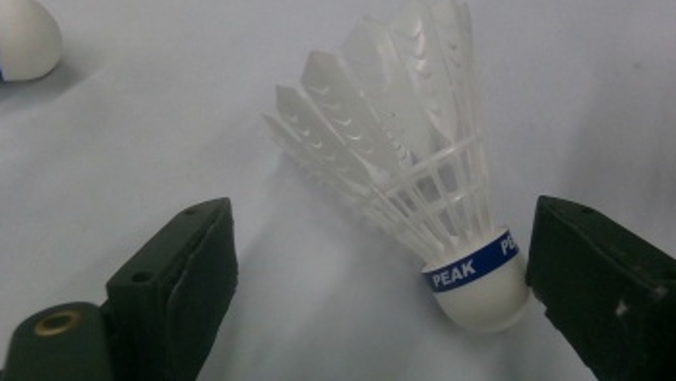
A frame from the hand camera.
<question>Tell me how far it is between the shuttlecock at [415, 176] and the point at [184, 163]. Measure in centimetres.</question>
<answer>The real-world distance between the shuttlecock at [415, 176] and the point at [184, 163] is approximately 7.5 cm.</answer>
<question>Determine the additional camera distance of the point at [551, 14] over the shuttlecock at [415, 176]. Measure in centimetres.</question>
<answer>Along the optical axis, the point at [551, 14] lies beyond the shuttlecock at [415, 176] by 11.6 cm.</answer>
<question>How do the point at [338, 120] and the point at [645, 229] compare, which is closer to the camera?</question>
<answer>Of the point at [338, 120] and the point at [645, 229], the camera is closer to the point at [338, 120].</answer>
<question>Is the point at [184, 163] at a shallower depth than the point at [363, 163]?</question>
<answer>no</answer>
